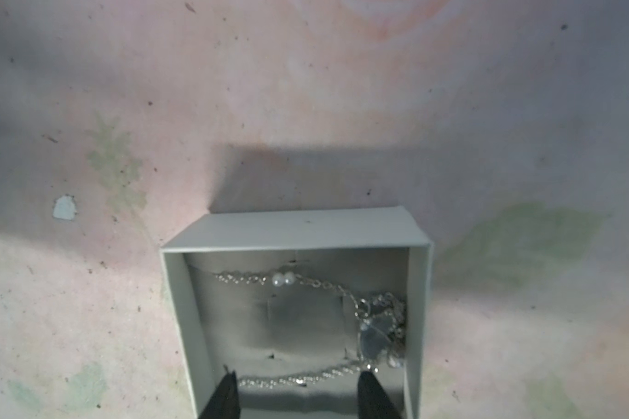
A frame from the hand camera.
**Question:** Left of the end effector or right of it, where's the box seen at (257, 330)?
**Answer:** left

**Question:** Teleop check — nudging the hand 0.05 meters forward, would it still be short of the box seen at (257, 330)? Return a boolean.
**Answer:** false

